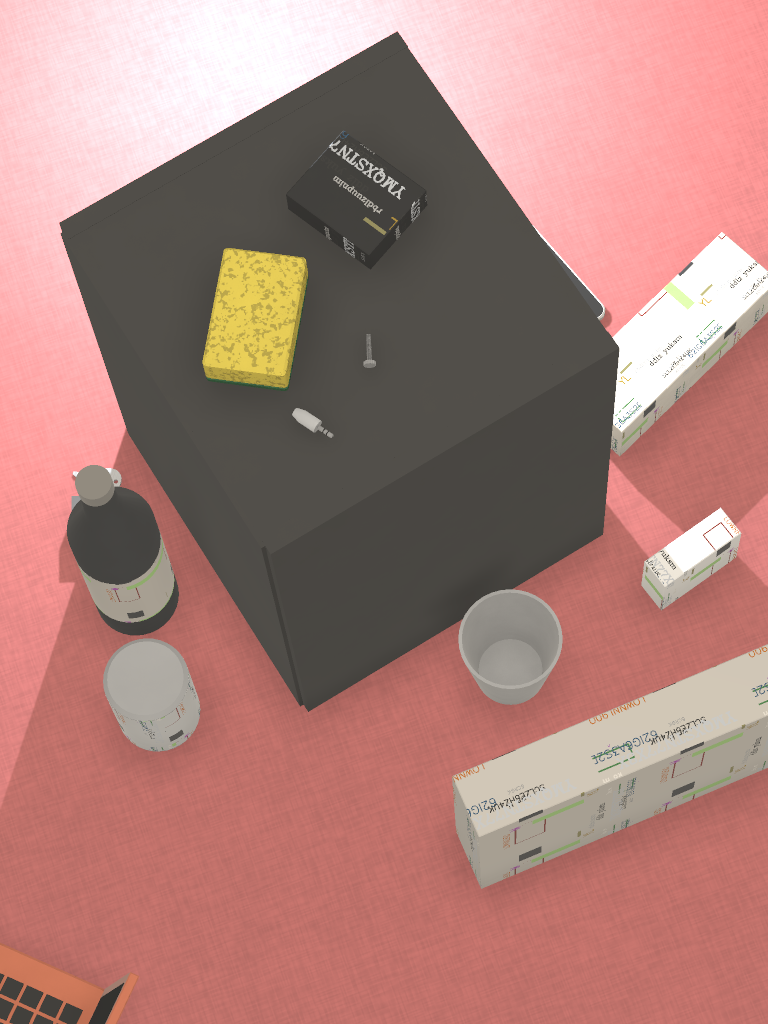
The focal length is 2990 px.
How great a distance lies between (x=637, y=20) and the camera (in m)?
2.886

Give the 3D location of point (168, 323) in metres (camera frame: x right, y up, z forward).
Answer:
(-0.167, 0.146, 2.320)

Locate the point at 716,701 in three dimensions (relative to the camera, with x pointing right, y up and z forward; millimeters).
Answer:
(273, -155, 2453)

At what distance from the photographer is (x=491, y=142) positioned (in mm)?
2849

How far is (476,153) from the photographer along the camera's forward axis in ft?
7.735

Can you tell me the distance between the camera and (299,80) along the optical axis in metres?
2.879

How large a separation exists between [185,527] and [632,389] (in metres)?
0.426

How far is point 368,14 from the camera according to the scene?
2.900 metres

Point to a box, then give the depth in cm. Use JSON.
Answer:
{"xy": [690, 559], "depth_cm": 262.9}

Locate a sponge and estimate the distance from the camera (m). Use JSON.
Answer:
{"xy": [255, 319], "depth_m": 2.281}

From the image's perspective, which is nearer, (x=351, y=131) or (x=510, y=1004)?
(x=351, y=131)

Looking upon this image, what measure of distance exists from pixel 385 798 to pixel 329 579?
1.076 feet

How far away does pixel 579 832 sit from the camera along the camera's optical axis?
2562mm

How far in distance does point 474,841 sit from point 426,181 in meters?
0.550

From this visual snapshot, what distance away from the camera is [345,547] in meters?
2.337

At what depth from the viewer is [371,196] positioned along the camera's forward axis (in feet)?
7.602

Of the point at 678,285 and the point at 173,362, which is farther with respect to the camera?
the point at 678,285

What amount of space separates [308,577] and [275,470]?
4.46 inches
